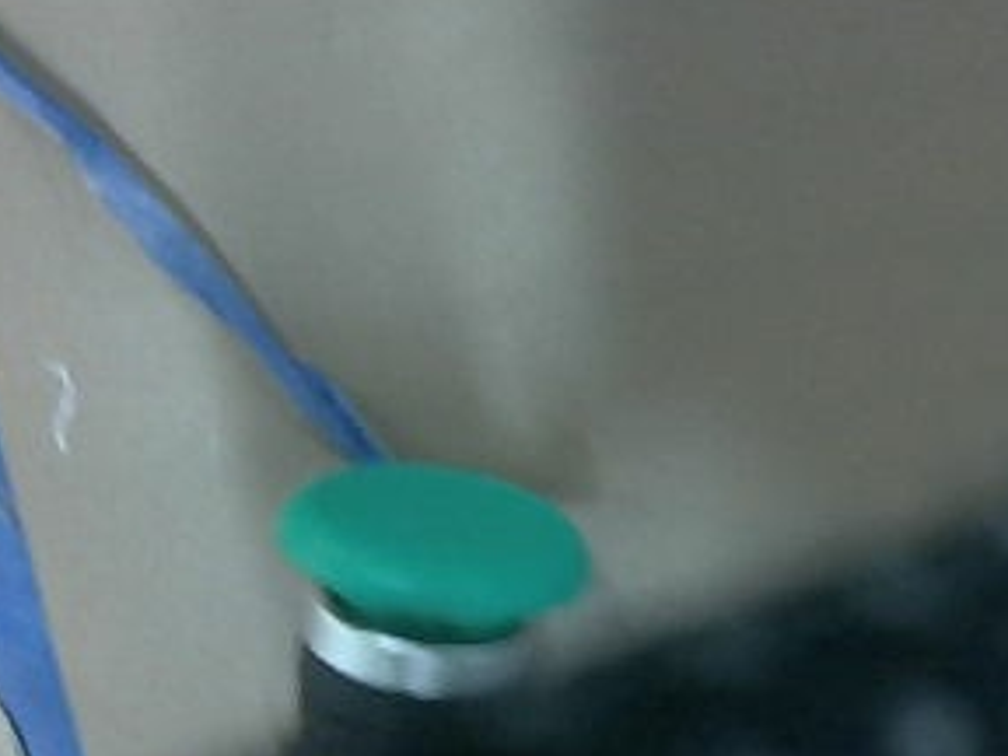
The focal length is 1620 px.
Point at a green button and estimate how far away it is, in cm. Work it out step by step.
Pixel: (435, 551)
Opposite edges: (285, 551), (586, 551)
Size in pixels = 586 - 285 = 301 px
True size: about 3.7 cm
Distance from the camera = focal length * true size / size in pixels = 1620 * 3.7 / 301 = 19.9 cm
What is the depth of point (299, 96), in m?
0.208
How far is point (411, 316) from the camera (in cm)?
21.4
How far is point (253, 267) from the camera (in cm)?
21.3
